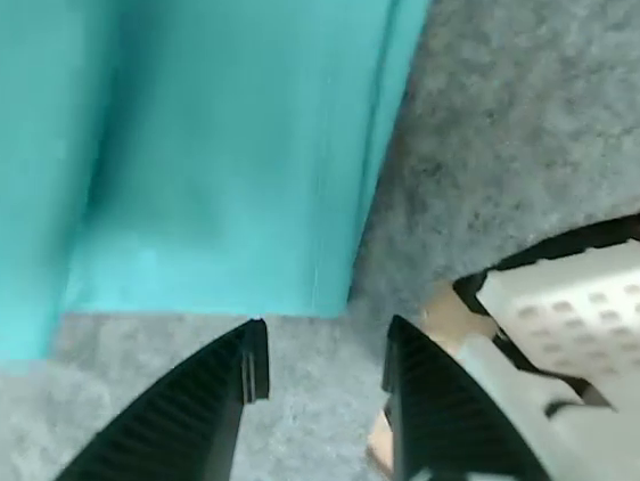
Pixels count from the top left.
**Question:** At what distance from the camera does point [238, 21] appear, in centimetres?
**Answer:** 11.1 centimetres, roughly.

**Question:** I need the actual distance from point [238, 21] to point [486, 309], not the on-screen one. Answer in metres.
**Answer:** approx 0.096 metres

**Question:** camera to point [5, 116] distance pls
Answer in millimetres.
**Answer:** The camera is 108 millimetres from point [5, 116].

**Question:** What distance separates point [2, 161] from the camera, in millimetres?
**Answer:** 113 millimetres or so.

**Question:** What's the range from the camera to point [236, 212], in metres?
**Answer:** I'd say 0.132 metres.

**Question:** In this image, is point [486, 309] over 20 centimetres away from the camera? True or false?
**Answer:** False.

